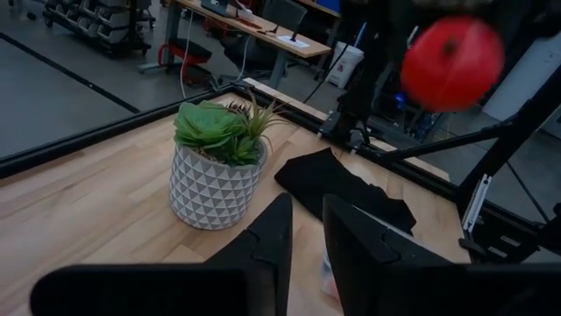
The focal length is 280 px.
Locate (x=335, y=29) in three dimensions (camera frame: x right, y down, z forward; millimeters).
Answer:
(835, -2074, 4478)

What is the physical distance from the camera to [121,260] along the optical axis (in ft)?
1.159

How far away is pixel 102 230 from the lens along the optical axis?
1.237 feet

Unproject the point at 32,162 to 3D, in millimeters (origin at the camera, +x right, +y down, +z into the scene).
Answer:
(-377, 3, 424)

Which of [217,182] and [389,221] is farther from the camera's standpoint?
[389,221]

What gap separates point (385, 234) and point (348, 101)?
0.742 m

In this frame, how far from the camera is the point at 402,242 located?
0.068 m

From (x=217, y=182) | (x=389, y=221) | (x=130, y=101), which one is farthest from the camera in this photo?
(x=130, y=101)

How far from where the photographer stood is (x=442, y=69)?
0.187 metres

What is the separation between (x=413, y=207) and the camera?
2.256 feet

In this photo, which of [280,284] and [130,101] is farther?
[130,101]

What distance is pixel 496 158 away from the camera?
2.327 ft

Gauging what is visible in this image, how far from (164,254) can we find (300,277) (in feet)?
0.637

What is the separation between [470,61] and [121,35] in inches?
136.81

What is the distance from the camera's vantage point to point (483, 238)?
77.5 centimetres

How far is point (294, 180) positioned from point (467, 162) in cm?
352.5

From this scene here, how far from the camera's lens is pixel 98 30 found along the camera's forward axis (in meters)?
2.808
